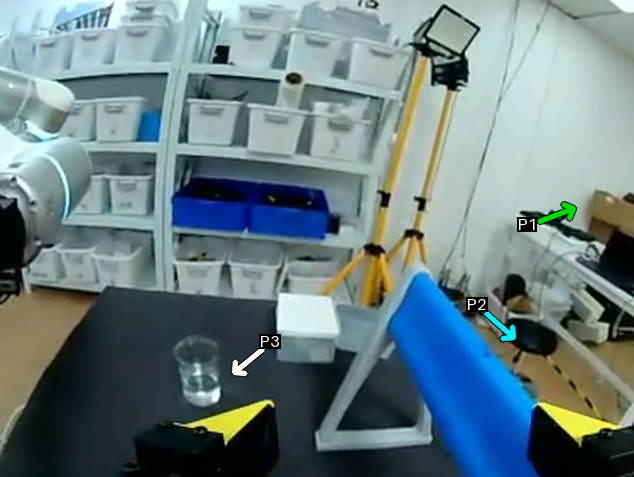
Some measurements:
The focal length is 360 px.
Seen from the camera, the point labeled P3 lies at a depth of 0.55 metres.
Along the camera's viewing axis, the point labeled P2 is 1.54 metres out.
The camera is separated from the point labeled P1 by 2.57 metres.
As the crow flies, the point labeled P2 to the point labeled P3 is 1.51 metres.
